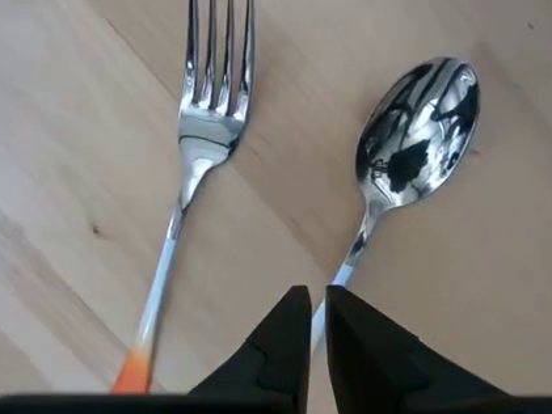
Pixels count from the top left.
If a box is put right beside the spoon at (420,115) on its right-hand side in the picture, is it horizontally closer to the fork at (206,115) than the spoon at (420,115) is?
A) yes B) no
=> B
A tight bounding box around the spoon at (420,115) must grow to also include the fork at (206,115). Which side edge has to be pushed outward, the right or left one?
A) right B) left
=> B
